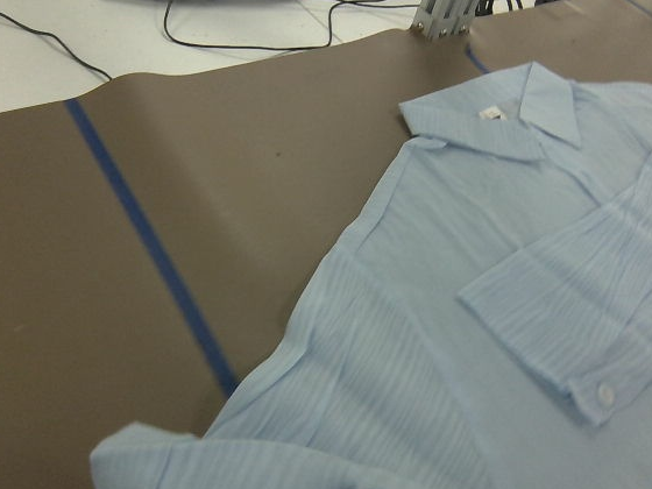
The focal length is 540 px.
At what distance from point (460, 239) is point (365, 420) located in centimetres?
17.5

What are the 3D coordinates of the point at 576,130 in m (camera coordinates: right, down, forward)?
(0.266, -0.120, 0.573)

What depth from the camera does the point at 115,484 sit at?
0.211 metres

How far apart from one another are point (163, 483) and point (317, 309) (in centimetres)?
14.9

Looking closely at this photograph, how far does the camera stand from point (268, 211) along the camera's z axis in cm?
38.3

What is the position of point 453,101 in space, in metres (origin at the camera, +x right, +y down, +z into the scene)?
(0.127, -0.142, 0.540)

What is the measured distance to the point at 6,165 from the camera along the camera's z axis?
344mm

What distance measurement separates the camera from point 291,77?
49.4 centimetres

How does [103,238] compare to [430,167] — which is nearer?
[103,238]

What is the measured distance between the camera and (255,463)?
0.736 feet

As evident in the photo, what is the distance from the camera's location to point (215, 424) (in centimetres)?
27.5

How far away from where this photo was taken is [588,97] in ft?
2.050

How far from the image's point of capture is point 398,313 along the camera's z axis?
35.7 centimetres

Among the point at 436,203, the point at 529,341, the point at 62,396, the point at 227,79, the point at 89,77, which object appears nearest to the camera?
the point at 62,396

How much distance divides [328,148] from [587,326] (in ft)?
0.780

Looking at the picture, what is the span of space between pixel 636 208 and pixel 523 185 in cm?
12.2

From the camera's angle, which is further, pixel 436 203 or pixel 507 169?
pixel 507 169

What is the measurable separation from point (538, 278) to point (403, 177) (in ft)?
0.428

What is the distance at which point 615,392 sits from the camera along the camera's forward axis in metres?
0.361

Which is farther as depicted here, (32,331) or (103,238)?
(103,238)

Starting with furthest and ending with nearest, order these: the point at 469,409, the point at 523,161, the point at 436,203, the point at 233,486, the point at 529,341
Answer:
the point at 523,161 → the point at 436,203 → the point at 529,341 → the point at 469,409 → the point at 233,486

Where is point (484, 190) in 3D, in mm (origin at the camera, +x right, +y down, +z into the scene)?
(136, -47, 465)

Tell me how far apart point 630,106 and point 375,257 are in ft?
1.473
